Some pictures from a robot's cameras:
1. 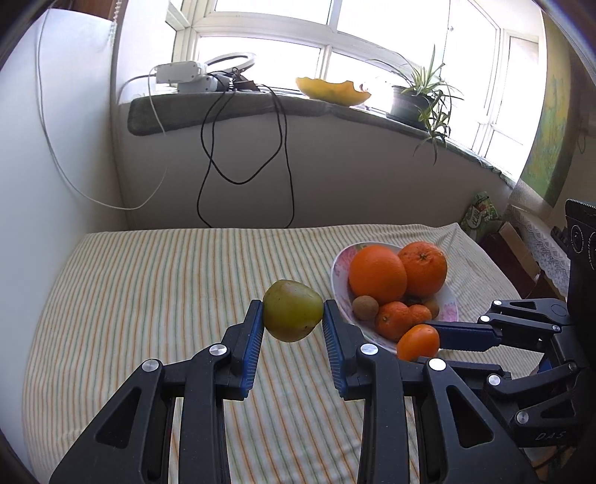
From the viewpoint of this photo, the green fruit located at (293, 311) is 10.4 centimetres away.
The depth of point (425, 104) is 41.9 centimetres.
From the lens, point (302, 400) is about 16.4 centimetres away.
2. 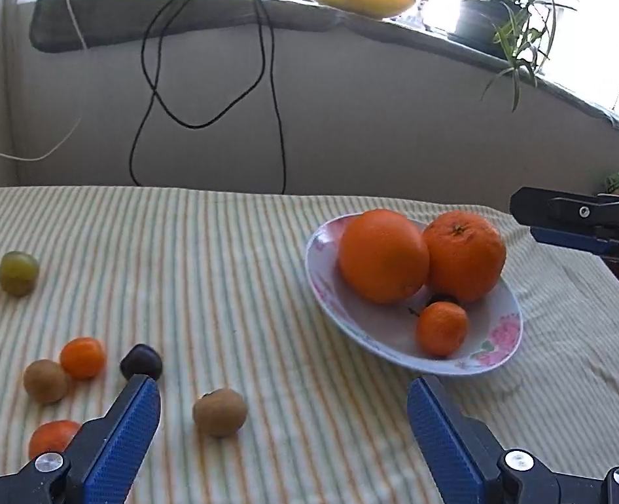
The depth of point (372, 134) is 60.4 centimetres.
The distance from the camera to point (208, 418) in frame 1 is 4.4 centimetres.
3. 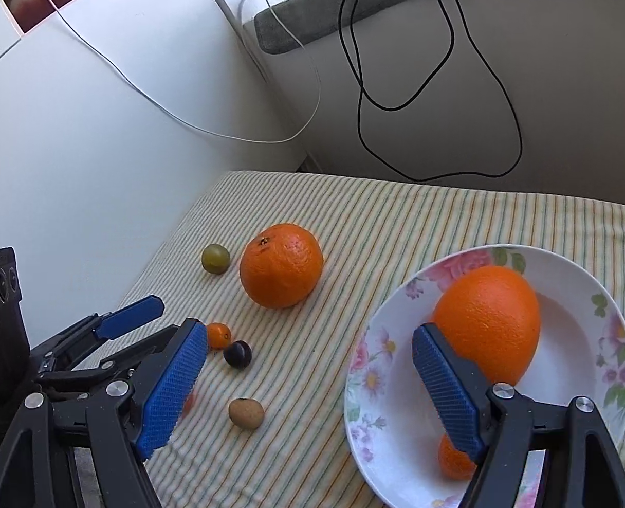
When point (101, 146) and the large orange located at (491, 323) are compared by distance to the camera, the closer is the large orange located at (491, 323).
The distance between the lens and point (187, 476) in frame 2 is 17.0 centimetres.
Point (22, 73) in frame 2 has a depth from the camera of 41.1 centimetres.
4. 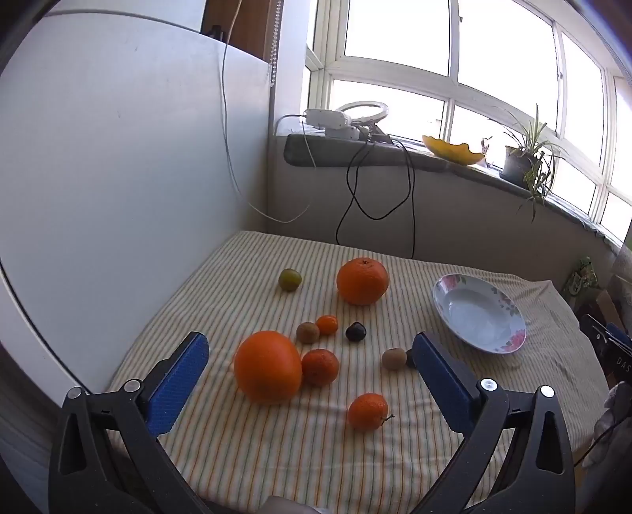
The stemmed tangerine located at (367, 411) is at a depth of 17.6 centimetres.
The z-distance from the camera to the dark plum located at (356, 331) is 28.0 centimetres.
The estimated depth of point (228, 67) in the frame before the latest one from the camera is 46.4 centimetres.
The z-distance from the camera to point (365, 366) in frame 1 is 7.0 centimetres.
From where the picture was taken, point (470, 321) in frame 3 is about 13.5 centimetres away.
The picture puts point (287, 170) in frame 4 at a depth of 60.1 centimetres.
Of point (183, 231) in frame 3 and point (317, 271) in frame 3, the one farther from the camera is point (183, 231) in frame 3.
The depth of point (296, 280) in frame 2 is 31.0 centimetres.
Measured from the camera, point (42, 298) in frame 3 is 31.3 centimetres away.
